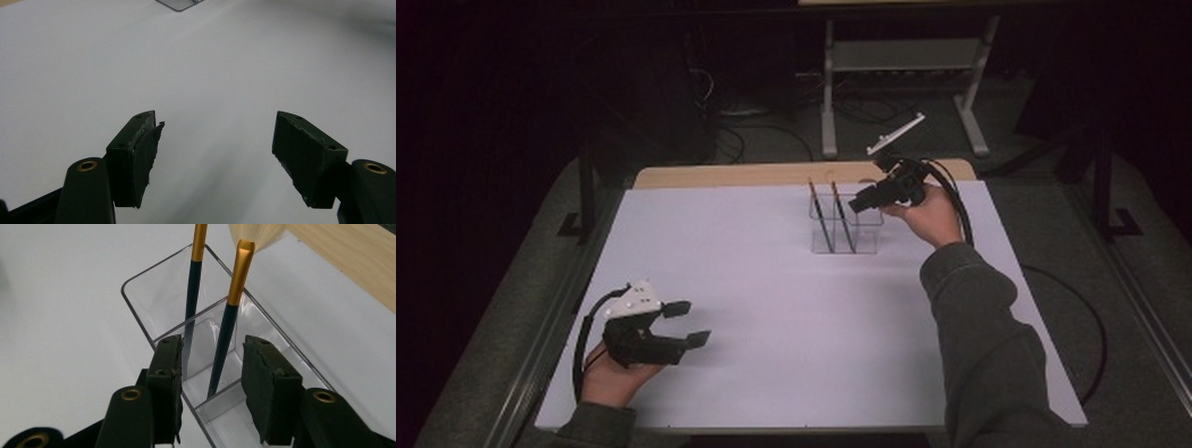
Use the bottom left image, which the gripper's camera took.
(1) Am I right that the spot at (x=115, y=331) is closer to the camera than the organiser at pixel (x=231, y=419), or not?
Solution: No
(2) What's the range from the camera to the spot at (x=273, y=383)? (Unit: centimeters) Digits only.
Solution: 7.3
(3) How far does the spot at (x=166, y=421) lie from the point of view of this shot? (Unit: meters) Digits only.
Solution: 0.075
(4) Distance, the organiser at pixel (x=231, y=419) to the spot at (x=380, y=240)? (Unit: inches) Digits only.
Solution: 11.1
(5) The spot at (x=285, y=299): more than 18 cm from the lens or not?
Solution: Yes
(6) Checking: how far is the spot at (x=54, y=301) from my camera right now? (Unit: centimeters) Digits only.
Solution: 28.4
